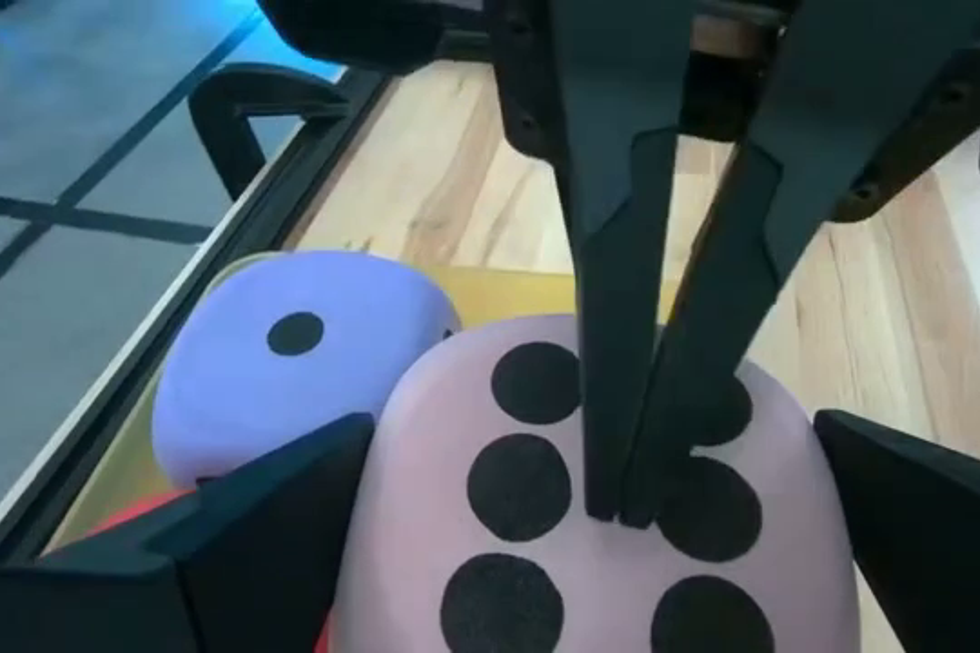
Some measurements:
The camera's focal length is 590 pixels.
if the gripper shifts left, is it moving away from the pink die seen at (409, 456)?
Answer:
no
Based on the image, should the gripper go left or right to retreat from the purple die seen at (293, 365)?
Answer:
right
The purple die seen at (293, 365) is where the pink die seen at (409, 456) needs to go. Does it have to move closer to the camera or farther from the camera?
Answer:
farther
